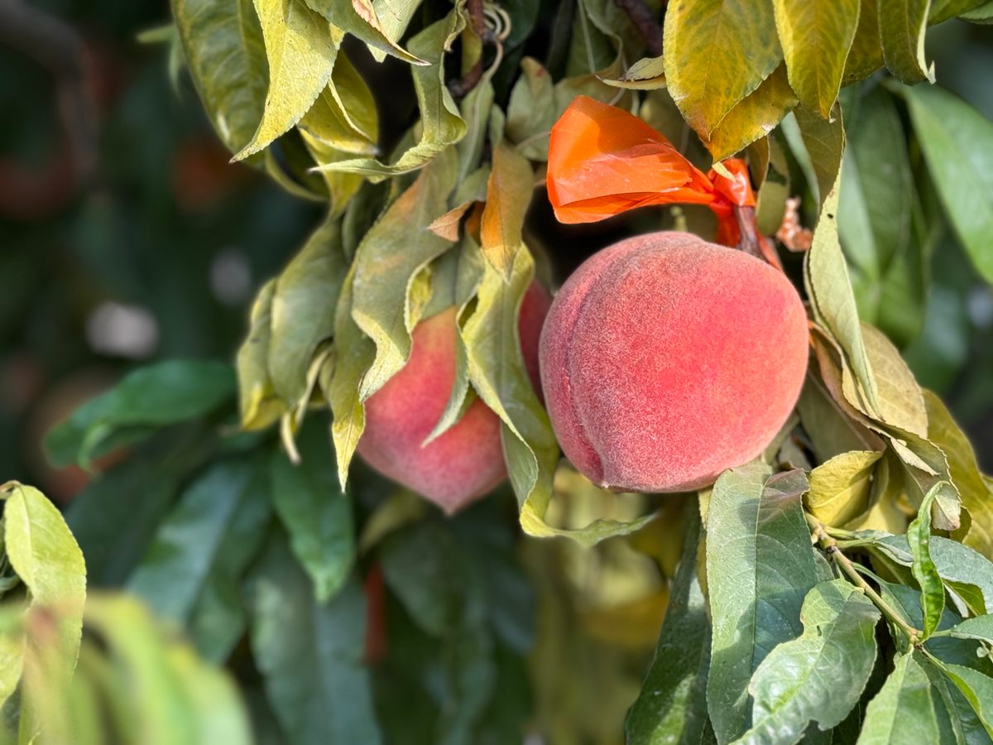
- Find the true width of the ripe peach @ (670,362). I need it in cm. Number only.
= 7
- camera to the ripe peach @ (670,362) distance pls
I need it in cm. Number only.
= 43
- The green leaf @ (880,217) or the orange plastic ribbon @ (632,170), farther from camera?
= green leaf
